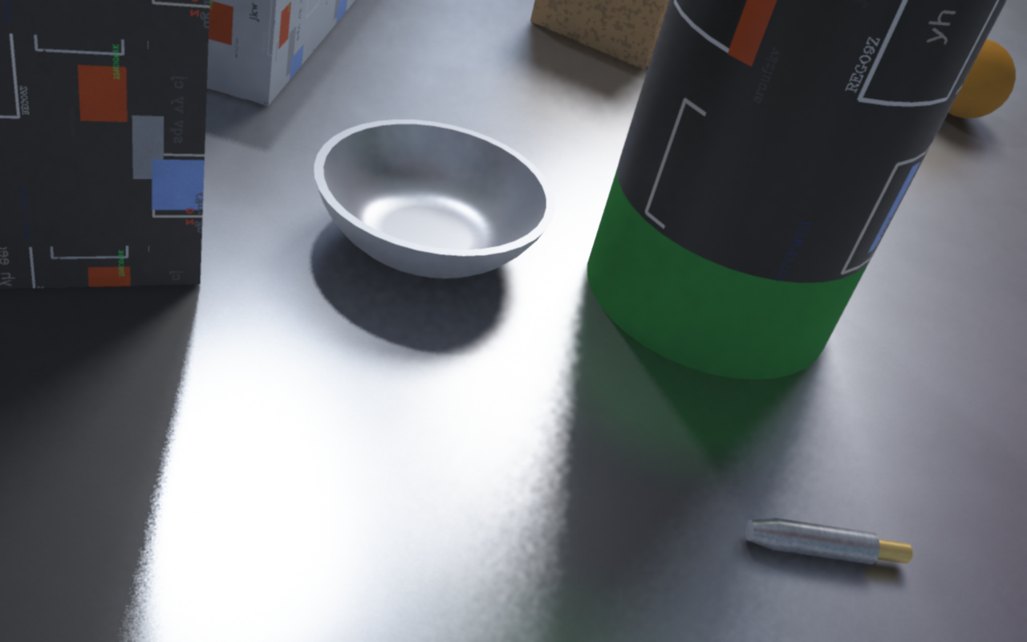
What's the depth of the plug at pixel (826, 541) in this frame?
A: 28.2 centimetres
B: 17.0 centimetres
C: 10.2 centimetres

A

Could you estimate how far pixel (593, 220) is from the camera?
A: 39.5 centimetres
B: 65.1 centimetres

A

Please compare pixel (663, 285) and pixel (205, 79) and say which is nearer to the camera.
A: pixel (205, 79)
B: pixel (663, 285)

A

Please tell me the depth of the bowl at pixel (432, 197) as seen from the camera.
A: 37.5 centimetres
B: 54.2 centimetres

A

